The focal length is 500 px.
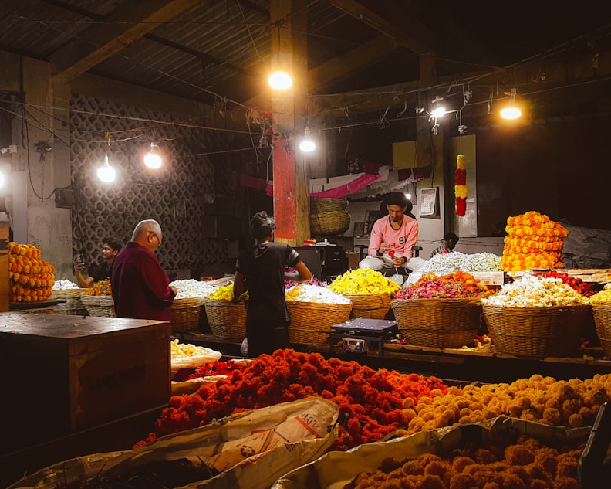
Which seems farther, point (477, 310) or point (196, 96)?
point (196, 96)

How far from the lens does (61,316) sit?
114 inches

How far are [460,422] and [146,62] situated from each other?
11087 mm

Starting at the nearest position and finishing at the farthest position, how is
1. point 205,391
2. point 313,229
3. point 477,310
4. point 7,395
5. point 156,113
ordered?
point 7,395
point 205,391
point 477,310
point 313,229
point 156,113

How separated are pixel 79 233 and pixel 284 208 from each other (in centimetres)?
506

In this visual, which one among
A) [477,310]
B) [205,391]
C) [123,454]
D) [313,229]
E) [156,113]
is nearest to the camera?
[123,454]

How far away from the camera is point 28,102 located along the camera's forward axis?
985 cm

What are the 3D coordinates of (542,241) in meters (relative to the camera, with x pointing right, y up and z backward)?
(3.01, 0.04, -6.50)

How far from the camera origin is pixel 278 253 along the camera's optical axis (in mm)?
4919

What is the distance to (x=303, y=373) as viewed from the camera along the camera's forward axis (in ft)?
9.34

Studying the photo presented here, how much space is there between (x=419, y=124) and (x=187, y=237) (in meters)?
6.38

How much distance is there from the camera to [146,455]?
2.01 metres

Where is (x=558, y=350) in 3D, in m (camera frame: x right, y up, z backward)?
(2.03, -0.85, -4.09)

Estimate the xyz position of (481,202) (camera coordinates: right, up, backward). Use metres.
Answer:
(4.16, 0.98, -12.08)

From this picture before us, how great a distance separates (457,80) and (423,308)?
22.7 ft

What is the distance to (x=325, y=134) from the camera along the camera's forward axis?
1377cm

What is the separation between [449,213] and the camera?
38.3 ft

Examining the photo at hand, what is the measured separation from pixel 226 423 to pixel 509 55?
14.2m

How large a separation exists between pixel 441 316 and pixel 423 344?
323 mm

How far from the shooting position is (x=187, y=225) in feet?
42.7

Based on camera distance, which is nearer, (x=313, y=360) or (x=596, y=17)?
(x=313, y=360)

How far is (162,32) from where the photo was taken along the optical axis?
10256 mm

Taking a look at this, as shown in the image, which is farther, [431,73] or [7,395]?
[431,73]
